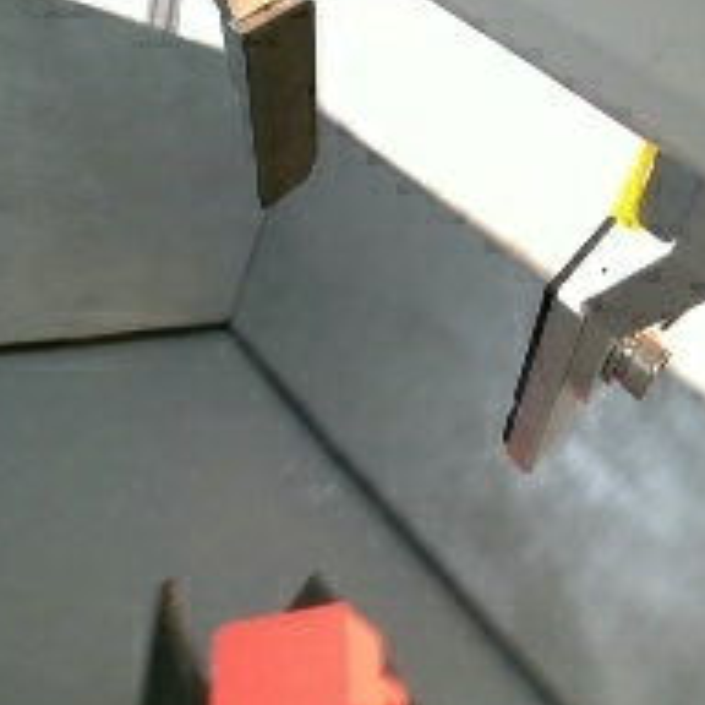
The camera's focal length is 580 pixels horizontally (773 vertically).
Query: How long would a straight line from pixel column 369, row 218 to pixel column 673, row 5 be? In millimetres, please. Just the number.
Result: 496
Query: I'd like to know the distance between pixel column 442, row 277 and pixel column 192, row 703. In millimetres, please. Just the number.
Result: 359
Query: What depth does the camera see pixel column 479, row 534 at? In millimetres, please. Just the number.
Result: 405
